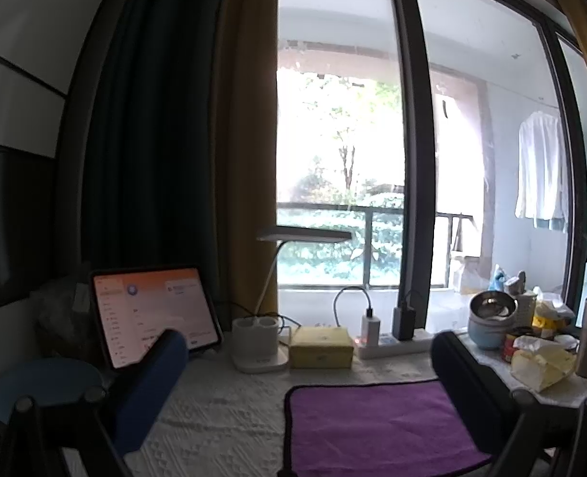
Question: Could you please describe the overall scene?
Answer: A pale tabletop stands before tall windows with dark frames, and bright daylight and greenery are visible outside. A lit screen and a lamp stand towards the left, a purple mat lies in front, and assorted containers are gathered on the right. Dark gripper fingers appear at the lower edges of the view.

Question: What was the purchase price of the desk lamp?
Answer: The photo cannot show its price.

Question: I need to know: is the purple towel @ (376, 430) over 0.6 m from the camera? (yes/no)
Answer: no

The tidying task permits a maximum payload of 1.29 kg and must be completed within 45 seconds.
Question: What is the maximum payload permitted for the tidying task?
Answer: 1.29 kg

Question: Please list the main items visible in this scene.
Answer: Screen, desk lamp, yellowish box, power strip, purple mat, metal bowl, curtains, windows.

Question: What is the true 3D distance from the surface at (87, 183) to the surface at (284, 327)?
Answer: Around 0.579 m.

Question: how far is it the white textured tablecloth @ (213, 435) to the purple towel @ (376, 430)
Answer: Straight line: 0.214 m.

